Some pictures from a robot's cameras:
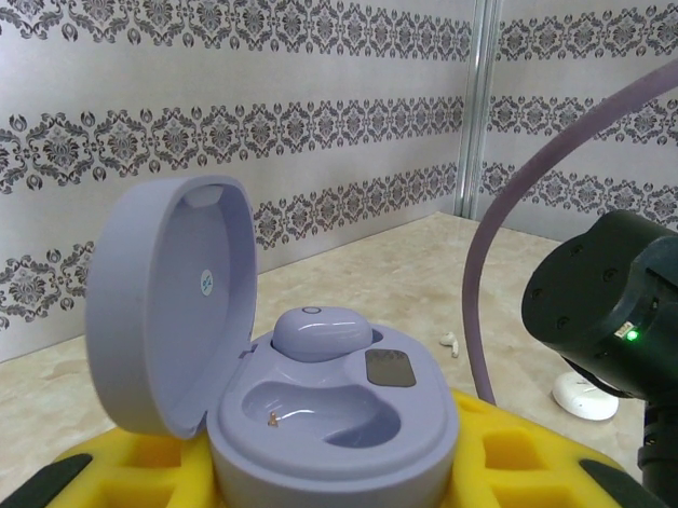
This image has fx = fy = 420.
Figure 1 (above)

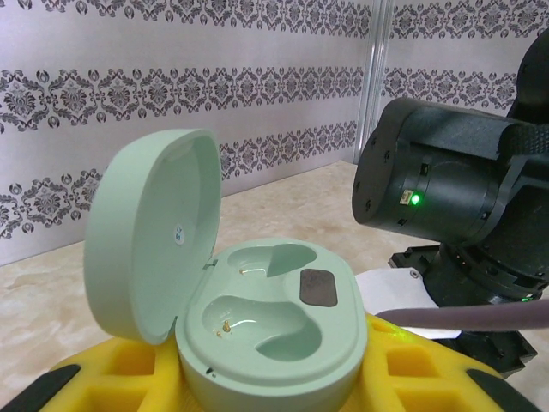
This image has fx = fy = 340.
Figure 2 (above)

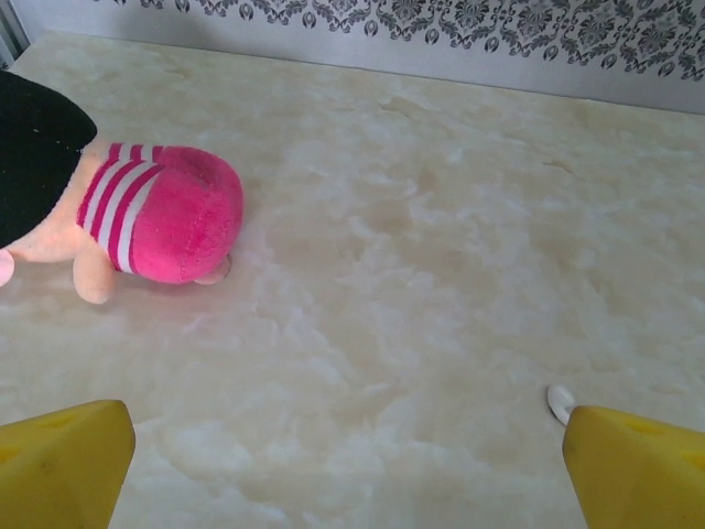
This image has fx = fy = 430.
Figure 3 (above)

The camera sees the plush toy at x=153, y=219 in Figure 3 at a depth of 24.1 cm.
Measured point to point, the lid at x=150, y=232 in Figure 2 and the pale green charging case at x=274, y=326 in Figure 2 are 3.5 cm apart.
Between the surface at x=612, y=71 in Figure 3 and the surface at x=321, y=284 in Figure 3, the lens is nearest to the surface at x=321, y=284 in Figure 3.
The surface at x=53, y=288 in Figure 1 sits 43.9 cm from the camera.
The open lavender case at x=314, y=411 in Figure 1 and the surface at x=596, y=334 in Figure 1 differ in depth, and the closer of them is the open lavender case at x=314, y=411 in Figure 1.
